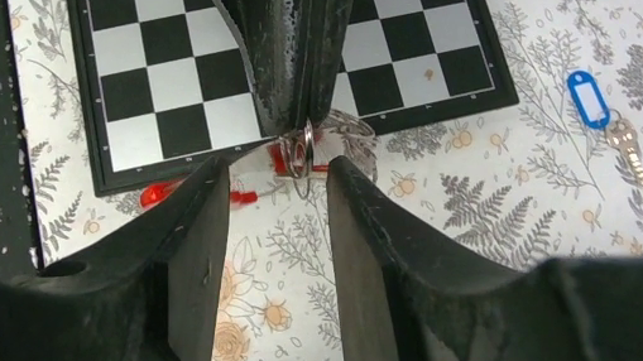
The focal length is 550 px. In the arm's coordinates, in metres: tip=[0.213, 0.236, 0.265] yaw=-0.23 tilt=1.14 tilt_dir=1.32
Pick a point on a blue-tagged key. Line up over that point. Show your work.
Blue-tagged key: at (593, 110)
Where the gripper would land: (269, 220)
Gap right in the image ≈ 0.254 m
Gap up in the image ≈ 0.083 m
Image right, in the arm's axes = (cos(yaw), sin(yaw)) = (cos(-0.23), sin(-0.23)) = (0.974, -0.228)
Image up, in the arm's axes = (-sin(yaw), cos(yaw)) = (0.228, 0.974)
Move = gap right × image right + gap up × image up = 0.254 × (0.974, -0.228) + 0.083 × (0.228, 0.974) = (0.266, 0.023) m
Goal = tip + move = (0.213, 0.236) + (0.266, 0.023) = (0.479, 0.259) m
Length of the move = √(0.266² + 0.023²) = 0.267 m
Lined up before the move (within 0.02 m)? 0.267 ≥ 0.02, so no
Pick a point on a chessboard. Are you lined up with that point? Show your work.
Chessboard: at (422, 72)
Where the gripper would land: (269, 220)
Gap right in the image ≈ 0.115 m
Gap up in the image ≈ 0.107 m
Image right, in the arm's axes = (cos(yaw), sin(yaw)) = (cos(-0.23), sin(-0.23)) = (0.974, -0.228)
Image up, in the arm's axes = (-sin(yaw), cos(yaw)) = (0.228, 0.974)
Move = gap right × image right + gap up × image up = 0.115 × (0.974, -0.228) + 0.107 × (0.228, 0.974) = (0.136, 0.078) m
Goal = tip + move = (0.213, 0.236) + (0.136, 0.078) = (0.349, 0.314) m
Length of the move = √(0.136² + 0.078²) = 0.157 m
Lined up (within 0.02 m)? 0.157 ≥ 0.02, so no
